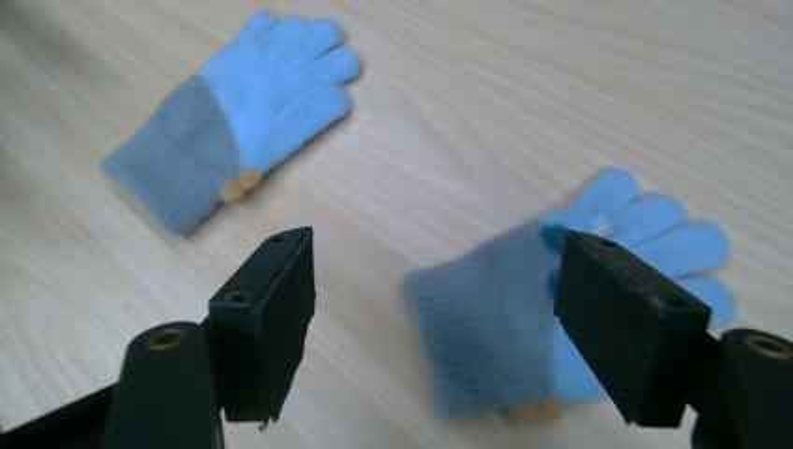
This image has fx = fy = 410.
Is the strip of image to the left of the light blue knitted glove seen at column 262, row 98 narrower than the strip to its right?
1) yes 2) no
1
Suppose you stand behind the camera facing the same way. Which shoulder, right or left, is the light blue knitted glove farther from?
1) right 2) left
1
